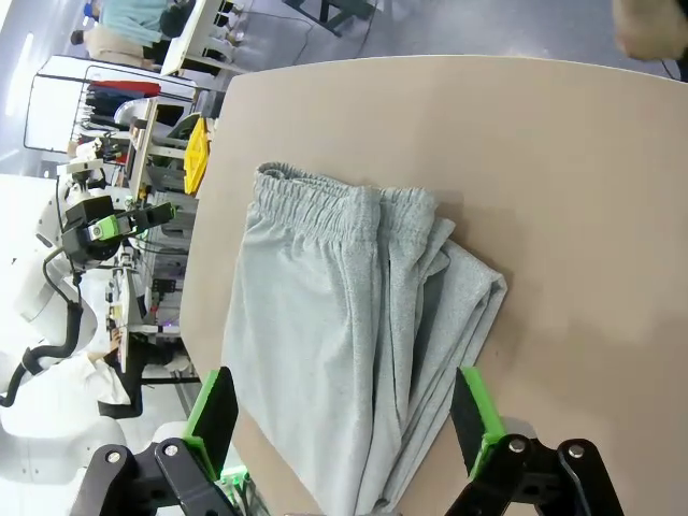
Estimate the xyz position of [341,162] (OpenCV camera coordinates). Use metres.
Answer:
(-0.003, -0.112, 0.402)

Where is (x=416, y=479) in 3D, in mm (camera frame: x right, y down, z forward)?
(59, 174, 287)

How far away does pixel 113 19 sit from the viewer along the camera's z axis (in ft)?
8.214

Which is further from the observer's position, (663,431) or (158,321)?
(158,321)

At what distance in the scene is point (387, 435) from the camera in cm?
26.7

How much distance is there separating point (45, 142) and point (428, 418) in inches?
193.27

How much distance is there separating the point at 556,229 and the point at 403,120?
0.176 meters

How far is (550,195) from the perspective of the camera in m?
0.220

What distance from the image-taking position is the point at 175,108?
371.5 cm

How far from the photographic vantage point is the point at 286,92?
0.520 meters

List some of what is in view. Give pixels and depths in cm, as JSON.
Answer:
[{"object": "pants", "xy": [344, 312], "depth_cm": 28.7}]

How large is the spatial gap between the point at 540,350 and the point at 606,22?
125.1 centimetres

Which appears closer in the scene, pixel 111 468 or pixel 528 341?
pixel 111 468

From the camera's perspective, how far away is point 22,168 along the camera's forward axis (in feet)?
11.450

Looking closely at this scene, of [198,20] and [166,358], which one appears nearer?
[198,20]

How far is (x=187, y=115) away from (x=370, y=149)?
4120 mm

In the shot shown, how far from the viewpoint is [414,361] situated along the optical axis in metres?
0.275

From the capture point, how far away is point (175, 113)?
12.245ft
